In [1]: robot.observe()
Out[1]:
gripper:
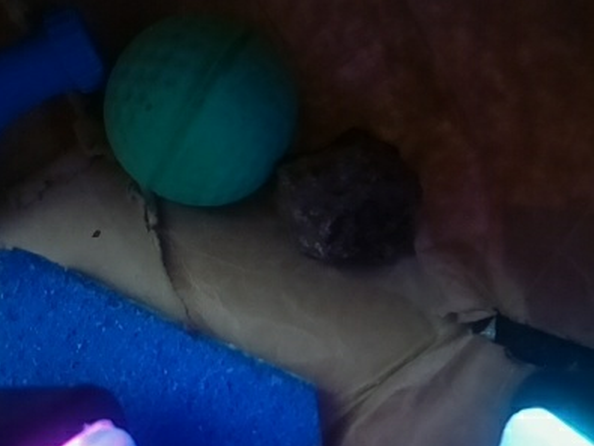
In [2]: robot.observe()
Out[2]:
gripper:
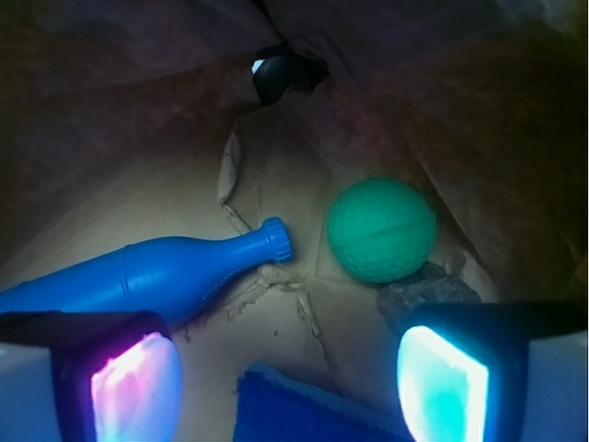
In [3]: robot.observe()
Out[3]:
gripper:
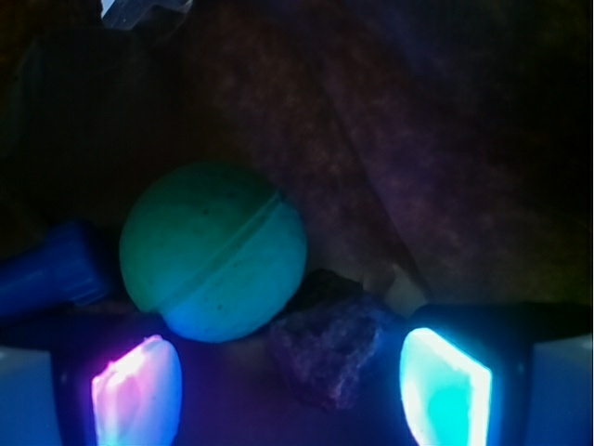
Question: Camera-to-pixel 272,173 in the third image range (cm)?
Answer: about 9.4 centimetres

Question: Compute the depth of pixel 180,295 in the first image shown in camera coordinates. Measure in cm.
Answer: about 11.1 centimetres

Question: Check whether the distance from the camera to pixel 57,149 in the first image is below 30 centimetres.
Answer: yep

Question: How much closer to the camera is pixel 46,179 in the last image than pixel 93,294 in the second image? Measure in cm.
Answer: 2.1 centimetres

